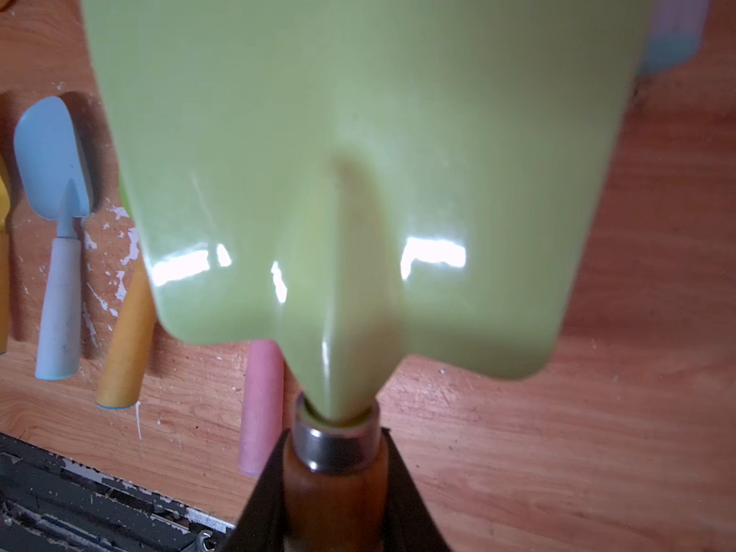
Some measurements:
Operator: the spot at pixel [142, 414] further than 51 centimeters from cam
(Y/N)
Robot: N.
Operator: farther from camera: the spot at pixel [194, 422] than the spot at pixel [581, 336]? (Y/N)
Robot: Y.
Operator: Checking: how far is the spot at pixel [153, 433] from my camera right now (cm)? A rough figure will do.
Robot: Maybe 23 centimeters.
Operator: Need depth of the spot at pixel [230, 390] from the camera. [cm] A rough figure will do.
Robot: Depth: 21 centimeters.
Operator: Need depth of the spot at pixel [143, 445] from the camera. [cm] A rough figure will do.
Robot: The spot at pixel [143, 445] sits about 24 centimeters away.
Operator: Please compute the straight-line distance between the spot at pixel [230, 390] and the spot at pixel [153, 433]. [cm] A rough figure will do.
Robot: My estimate is 9 centimeters.
Operator: depth from camera for the spot at pixel [458, 383]
[cm] A rough figure will do.
Robot: Roughly 18 centimeters from the viewpoint.
